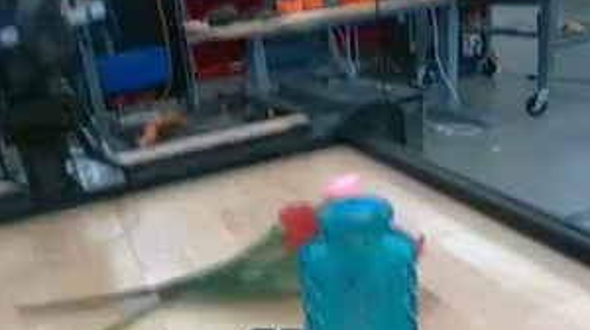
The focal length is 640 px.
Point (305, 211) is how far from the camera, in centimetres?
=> The camera is 54.6 centimetres from point (305, 211).
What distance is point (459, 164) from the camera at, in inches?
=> Its depth is about 131.1 inches.
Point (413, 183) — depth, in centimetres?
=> It's roughly 68.9 centimetres from the lens.
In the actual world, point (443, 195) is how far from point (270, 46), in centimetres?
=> Roughly 334.7 centimetres.
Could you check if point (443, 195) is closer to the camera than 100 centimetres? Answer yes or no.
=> Yes
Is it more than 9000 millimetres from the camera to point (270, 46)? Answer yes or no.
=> No
